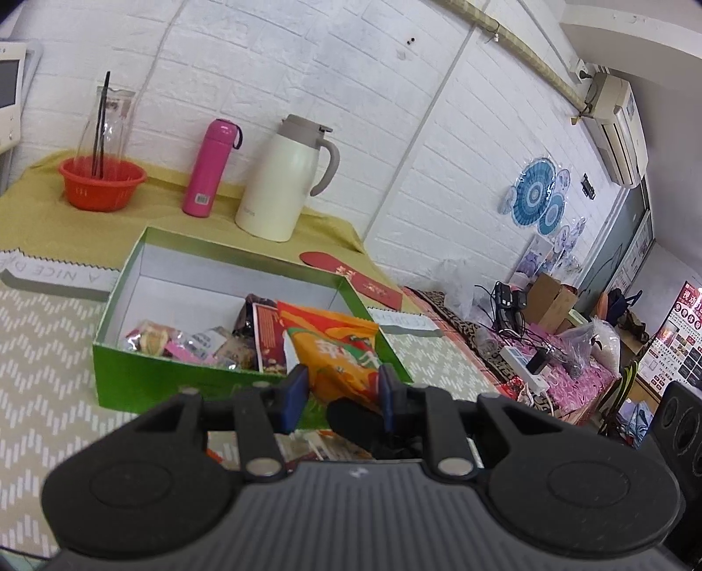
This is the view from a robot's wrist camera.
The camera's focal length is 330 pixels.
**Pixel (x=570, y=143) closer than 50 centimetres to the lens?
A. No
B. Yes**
A

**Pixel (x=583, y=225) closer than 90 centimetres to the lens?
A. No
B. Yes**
A

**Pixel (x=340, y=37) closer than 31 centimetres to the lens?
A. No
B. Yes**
A

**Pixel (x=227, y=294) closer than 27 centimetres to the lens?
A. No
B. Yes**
A

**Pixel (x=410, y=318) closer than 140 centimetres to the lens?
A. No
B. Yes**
B

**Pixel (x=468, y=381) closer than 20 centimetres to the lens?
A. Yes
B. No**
B

